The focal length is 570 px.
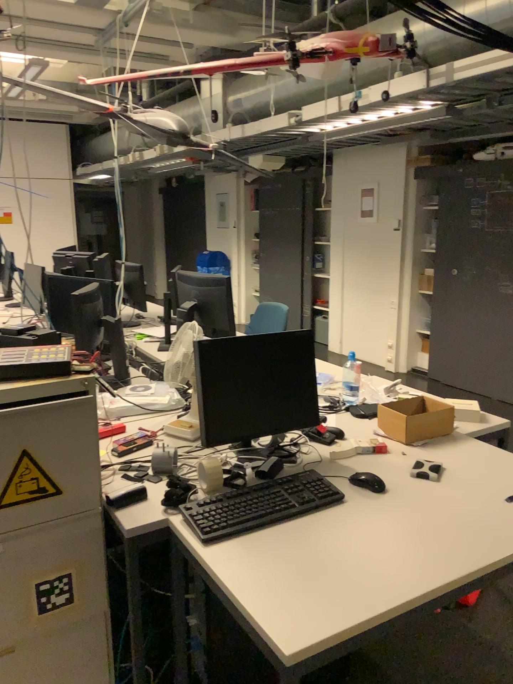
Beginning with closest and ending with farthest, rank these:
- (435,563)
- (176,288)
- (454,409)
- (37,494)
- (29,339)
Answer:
(435,563) → (37,494) → (29,339) → (454,409) → (176,288)

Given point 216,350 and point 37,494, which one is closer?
point 37,494

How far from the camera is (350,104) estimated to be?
10.6ft

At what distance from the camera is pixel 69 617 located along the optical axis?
1.64 meters

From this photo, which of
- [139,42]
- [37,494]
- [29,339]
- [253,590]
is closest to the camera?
[253,590]

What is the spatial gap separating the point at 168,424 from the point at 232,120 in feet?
9.26

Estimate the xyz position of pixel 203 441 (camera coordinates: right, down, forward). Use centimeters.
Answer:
(-17, 35, 189)

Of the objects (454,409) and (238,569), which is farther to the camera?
(454,409)

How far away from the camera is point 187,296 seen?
10.2ft

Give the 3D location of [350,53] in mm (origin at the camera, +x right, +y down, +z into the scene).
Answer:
(312, -927, 1872)

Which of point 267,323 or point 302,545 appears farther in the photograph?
point 267,323

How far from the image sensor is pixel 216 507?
5.10ft

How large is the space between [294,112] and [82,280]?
71.3 inches

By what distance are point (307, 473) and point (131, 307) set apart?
2.65m

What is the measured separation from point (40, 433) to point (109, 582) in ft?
2.01

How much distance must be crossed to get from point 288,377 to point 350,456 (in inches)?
13.8

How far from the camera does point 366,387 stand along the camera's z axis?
273 cm

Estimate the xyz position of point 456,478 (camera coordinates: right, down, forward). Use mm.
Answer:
(634, 452, 1786)

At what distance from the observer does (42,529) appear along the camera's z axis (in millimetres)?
1540

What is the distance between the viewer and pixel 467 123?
3.47 metres

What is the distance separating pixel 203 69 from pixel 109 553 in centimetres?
159

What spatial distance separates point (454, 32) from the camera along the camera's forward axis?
6.27 ft

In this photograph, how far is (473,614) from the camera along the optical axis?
222cm
